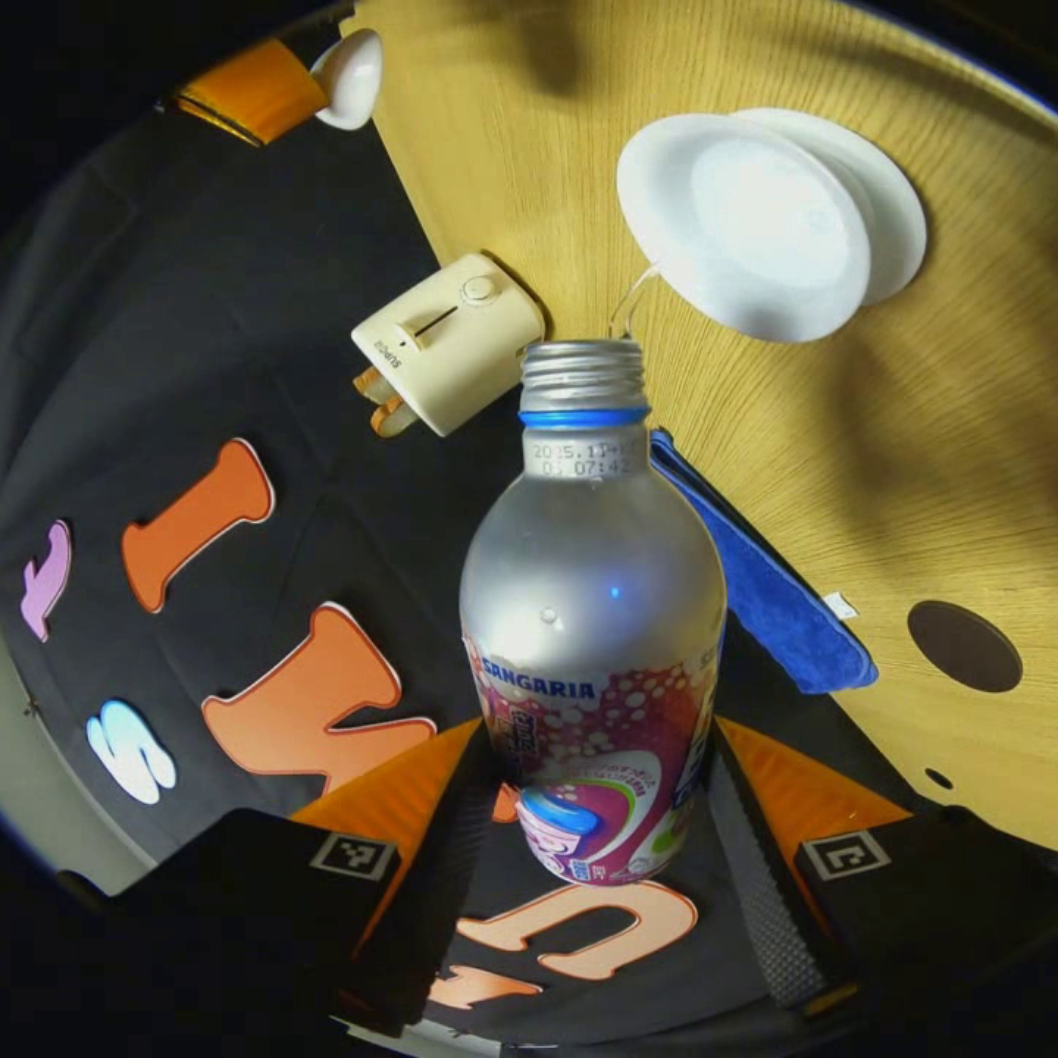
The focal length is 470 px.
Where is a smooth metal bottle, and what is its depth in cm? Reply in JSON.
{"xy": [594, 592], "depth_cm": 8.6}
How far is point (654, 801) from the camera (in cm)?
10.6
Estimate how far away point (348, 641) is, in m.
0.479
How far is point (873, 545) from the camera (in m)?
0.250
